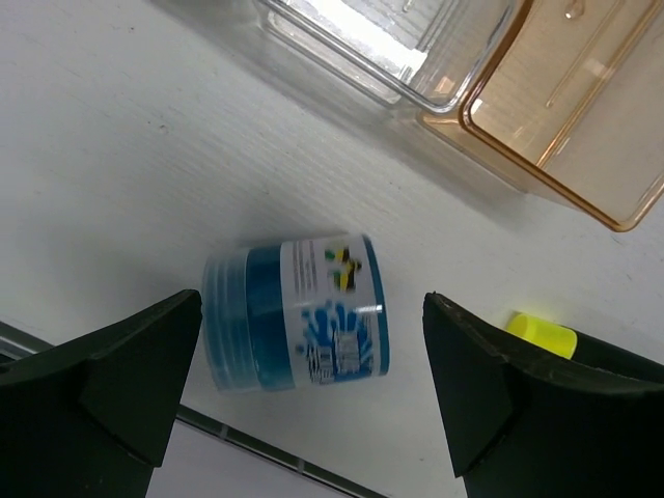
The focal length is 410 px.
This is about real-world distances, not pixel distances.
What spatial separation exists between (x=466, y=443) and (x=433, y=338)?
0.121 ft

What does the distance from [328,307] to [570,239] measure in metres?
0.149

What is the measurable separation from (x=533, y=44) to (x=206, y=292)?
0.598ft

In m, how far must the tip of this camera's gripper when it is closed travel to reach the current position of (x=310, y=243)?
0.026

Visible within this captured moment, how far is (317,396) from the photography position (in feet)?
0.779

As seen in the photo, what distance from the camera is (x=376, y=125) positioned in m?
0.193

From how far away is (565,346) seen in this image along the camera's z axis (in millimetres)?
217

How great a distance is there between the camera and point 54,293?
20.9 centimetres

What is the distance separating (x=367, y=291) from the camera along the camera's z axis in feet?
0.499

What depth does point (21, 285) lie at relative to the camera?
8.17 inches

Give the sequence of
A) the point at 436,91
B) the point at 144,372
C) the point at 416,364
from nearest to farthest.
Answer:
1. the point at 144,372
2. the point at 436,91
3. the point at 416,364

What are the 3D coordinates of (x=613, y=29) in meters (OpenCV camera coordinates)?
(0.133, -0.103, 0.186)

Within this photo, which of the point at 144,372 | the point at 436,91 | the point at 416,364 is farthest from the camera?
the point at 416,364

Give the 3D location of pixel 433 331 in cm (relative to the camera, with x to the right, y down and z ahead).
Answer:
(3.6, 2.6, 13.5)

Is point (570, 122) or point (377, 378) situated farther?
point (377, 378)

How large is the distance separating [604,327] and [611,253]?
0.046m

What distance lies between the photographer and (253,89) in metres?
0.185

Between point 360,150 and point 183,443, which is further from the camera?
point 183,443

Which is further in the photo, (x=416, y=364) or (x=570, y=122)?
(x=416, y=364)

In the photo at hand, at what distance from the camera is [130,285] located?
21.0cm

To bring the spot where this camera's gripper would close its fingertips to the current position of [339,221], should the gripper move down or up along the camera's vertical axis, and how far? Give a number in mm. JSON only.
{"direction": "up", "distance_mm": 33}

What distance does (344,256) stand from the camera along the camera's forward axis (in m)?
0.157

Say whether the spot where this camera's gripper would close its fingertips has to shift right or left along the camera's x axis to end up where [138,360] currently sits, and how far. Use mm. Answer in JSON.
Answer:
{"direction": "left", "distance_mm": 42}

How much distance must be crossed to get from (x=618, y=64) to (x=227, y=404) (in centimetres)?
26.7

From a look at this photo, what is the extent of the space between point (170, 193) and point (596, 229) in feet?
0.727

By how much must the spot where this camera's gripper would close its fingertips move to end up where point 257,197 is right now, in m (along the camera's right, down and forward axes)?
(-0.027, -0.044, 0.051)

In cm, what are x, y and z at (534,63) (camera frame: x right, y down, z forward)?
(9.8, -8.8, 18.8)
